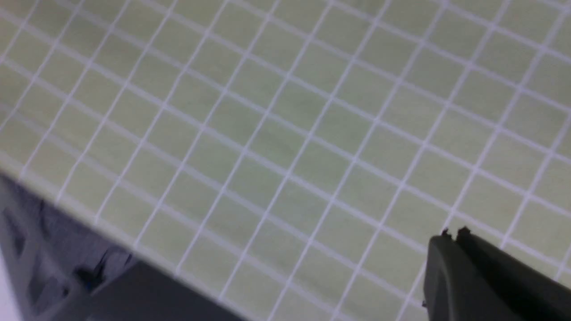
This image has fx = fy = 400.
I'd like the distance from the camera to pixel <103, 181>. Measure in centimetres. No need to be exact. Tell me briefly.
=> 40 cm, roughly.
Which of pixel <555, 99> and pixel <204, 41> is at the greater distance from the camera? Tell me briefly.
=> Pixel <204, 41>, it's more distant.
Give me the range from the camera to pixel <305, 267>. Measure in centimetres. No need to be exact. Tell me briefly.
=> About 36 cm.
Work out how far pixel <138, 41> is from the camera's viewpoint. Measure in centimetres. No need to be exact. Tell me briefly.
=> Maybe 42 cm.
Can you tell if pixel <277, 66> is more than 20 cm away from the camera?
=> yes
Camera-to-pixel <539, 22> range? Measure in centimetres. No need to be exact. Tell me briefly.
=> Somewhere near 36 cm.
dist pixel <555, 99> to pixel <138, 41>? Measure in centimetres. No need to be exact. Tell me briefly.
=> Around 39 cm, point to point.
